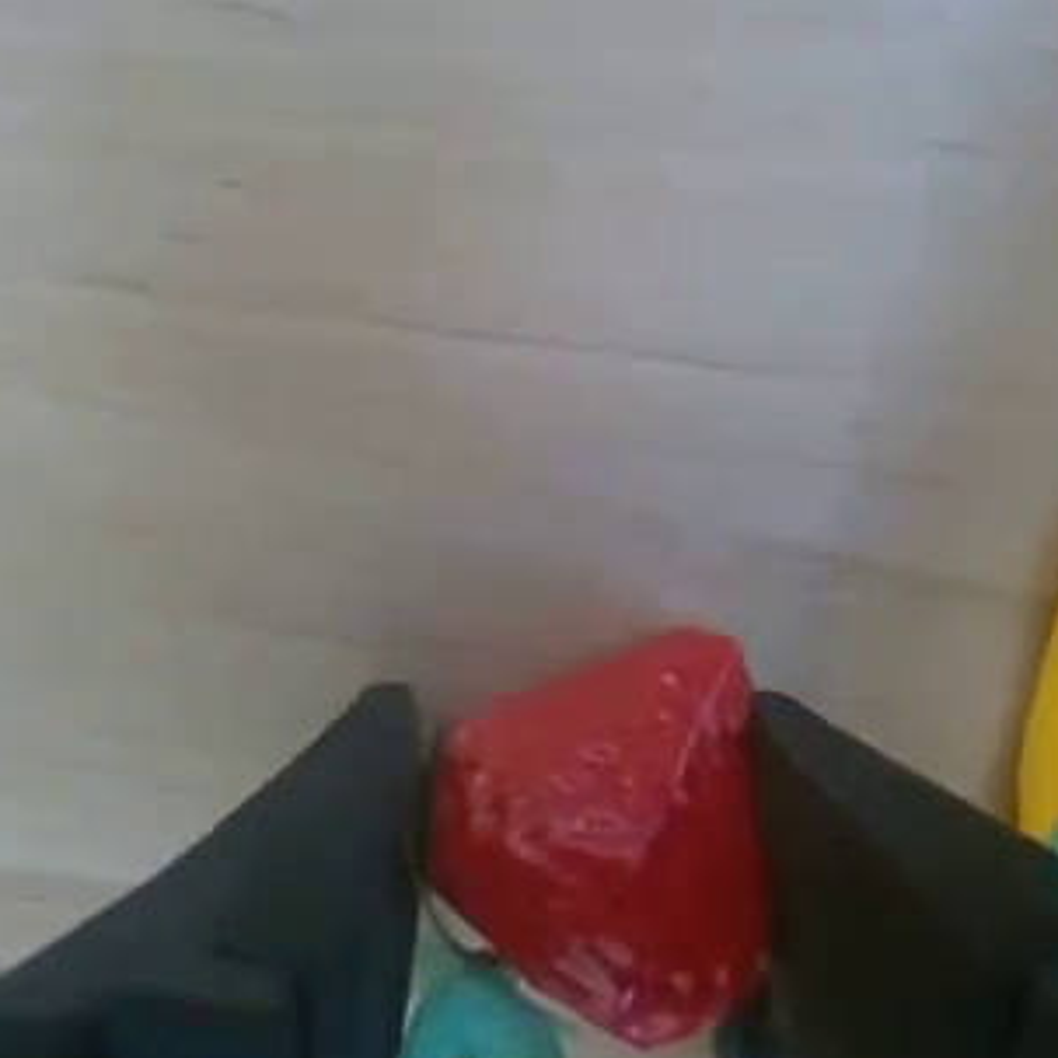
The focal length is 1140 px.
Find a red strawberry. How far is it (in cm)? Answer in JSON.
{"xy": [598, 864], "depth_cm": 9.0}
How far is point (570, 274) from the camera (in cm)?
10.3
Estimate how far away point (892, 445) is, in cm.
11.1
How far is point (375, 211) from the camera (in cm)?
10.0
